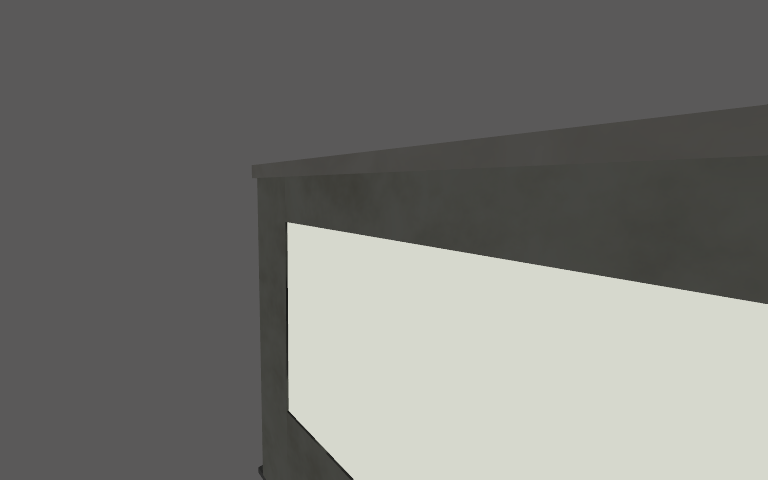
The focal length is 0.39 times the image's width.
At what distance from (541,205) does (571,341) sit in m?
0.411

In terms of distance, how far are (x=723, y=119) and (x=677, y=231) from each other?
0.816 feet

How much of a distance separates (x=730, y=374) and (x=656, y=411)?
18.5 cm

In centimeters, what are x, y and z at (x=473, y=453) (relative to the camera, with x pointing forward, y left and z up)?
(119.8, -34.1, -81.3)

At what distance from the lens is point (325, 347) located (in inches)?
74.82

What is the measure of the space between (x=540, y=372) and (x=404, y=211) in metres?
0.762

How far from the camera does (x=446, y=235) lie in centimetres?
119.9

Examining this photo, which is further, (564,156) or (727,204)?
(564,156)

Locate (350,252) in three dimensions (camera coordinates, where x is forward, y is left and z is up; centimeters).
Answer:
(165.9, 17.7, -6.6)

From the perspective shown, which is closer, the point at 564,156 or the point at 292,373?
the point at 564,156

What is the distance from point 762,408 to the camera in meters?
0.670

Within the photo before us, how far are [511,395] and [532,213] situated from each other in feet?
2.037

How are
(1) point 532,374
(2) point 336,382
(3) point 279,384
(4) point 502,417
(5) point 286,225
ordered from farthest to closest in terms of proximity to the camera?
(3) point 279,384
(5) point 286,225
(2) point 336,382
(4) point 502,417
(1) point 532,374

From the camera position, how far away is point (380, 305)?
1518 mm

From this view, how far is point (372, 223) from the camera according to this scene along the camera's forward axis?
4.909 feet

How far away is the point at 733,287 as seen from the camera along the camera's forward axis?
678 millimetres

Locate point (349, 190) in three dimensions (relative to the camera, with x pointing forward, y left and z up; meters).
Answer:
(1.604, 0.176, 0.252)

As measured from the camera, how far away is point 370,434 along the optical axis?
164.4cm

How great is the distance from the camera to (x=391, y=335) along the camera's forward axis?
1.478 metres

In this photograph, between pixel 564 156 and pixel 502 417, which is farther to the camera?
pixel 502 417

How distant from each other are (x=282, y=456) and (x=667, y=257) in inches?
108.43

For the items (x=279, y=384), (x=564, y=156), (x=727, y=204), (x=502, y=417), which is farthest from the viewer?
(x=279, y=384)

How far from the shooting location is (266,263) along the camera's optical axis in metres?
2.390
